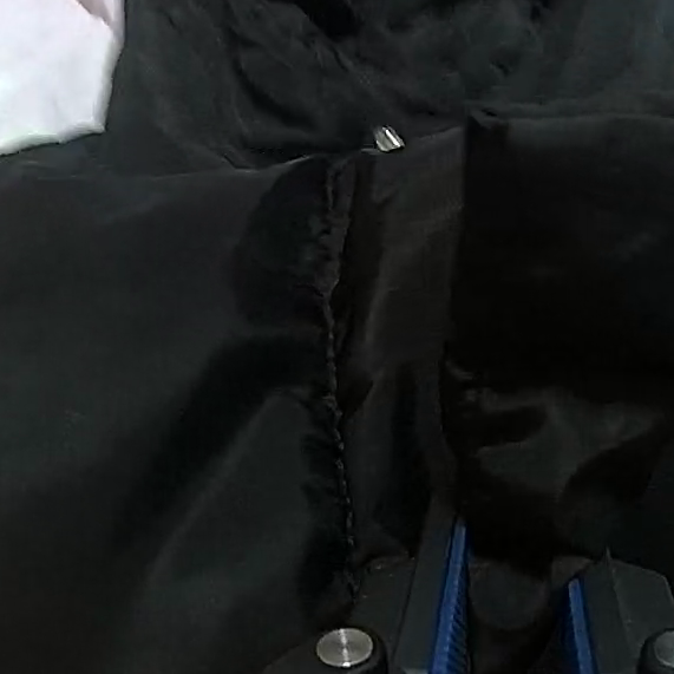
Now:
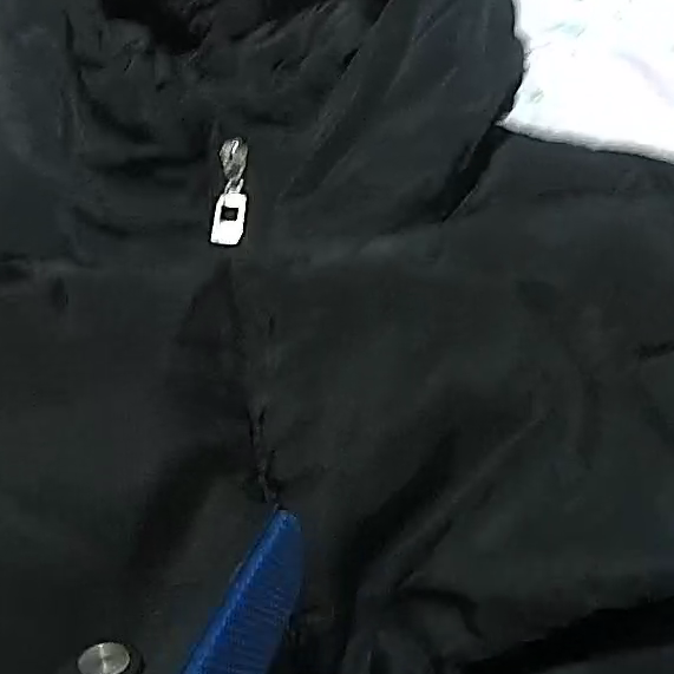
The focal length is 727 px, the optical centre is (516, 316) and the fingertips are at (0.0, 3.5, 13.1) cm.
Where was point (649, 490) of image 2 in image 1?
out of view
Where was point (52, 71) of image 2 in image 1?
[206, 48]
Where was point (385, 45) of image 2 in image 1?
[550, 46]
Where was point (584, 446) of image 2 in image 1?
out of view
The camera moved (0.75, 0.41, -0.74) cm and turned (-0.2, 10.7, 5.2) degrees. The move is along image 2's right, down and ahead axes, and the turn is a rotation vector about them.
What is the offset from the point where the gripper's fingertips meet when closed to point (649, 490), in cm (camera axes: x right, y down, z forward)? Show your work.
Same point in image 1: out of view, so can't triangulate
Depth by eye ~ 18.4 cm
Right of the camera ~ 3.5 cm
Down from the camera ~ 4.5 cm
From the fingertips = (right, down, depth) - fingertips = (3.5, 4.5, 18.4) - (0.0, 3.5, 13.1) = (3.5, 1.0, 5.3) cm
Would the fingertips close on that exact spot? no
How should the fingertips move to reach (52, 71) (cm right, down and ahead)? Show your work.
Same point in image 1: (206, 48)
Lens distortion: too large to triangulate
Depth by eye ~ 23.1 cm
Right of the camera ~ -18.2 cm
Down from the camera ~ -9.6 cm
From the fingertips = (right, down, depth) - fingertips = (-18.2, -9.6, 23.1) - (0.0, 3.5, 13.1) = (-18.2, -13.1, 10.0) cm
Would the fingertips close on that exact spot? no
